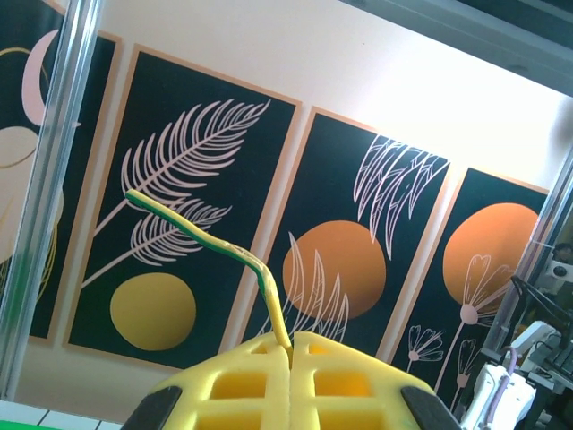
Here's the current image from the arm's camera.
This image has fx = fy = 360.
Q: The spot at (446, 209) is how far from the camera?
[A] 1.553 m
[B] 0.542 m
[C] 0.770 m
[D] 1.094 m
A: C
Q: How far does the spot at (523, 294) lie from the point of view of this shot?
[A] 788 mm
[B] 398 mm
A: A
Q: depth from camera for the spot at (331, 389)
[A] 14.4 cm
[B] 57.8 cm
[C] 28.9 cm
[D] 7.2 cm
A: D
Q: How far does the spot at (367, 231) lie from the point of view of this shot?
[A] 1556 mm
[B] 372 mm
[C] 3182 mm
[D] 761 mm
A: D
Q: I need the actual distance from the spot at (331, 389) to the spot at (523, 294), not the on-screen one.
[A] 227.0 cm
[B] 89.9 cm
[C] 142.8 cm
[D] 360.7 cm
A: B
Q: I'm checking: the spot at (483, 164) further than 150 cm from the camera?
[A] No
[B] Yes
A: A
